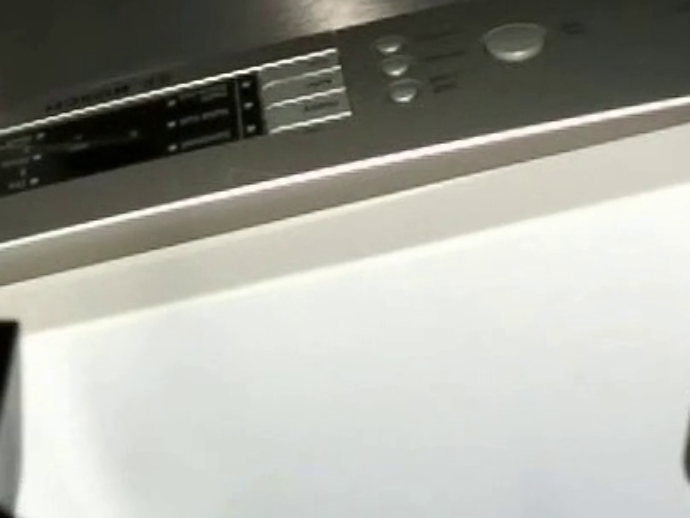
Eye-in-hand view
distance from camera to the dark display seen at 110,137 (millimetres)? No need to be exact. Tell me briefly. Answer: It's about 453 millimetres away.
How far off is the spot at 561,291 from whoever took this picture (millimetres)? No need to be exact. Tell me briefly. Answer: 391 millimetres or so.
Based on this photo, what's the distance between the dark display seen at 110,137 and the spot at 561,291 (millimetres)? No need to be exact. Tell me briefly. Answer: They're about 170 millimetres apart.
I'd like the distance from the camera to the spot at 327,43. Report lengths in millimetres. No need to be exact. Tell me briefly. Answer: I'd say 477 millimetres.
